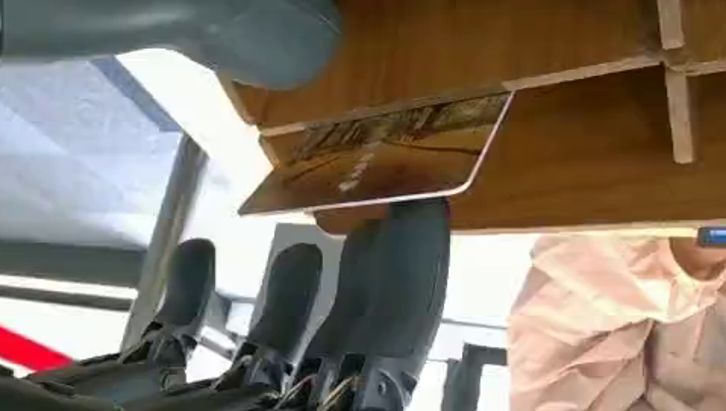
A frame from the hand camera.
Looking through the camera, the spot at (x=522, y=341) is about 0.79 m away.
Looking through the camera, the card at (x=378, y=153) is about 0.15 m away.
Looking through the camera, the spot at (x=81, y=147) is about 2.16 m away.
Looking through the camera, the spot at (x=112, y=243) is about 2.94 m away.
Looking through the camera, the spot at (x=704, y=279) is about 0.58 m away.
Looking through the camera, the spot at (x=3, y=202) is about 2.71 m away.
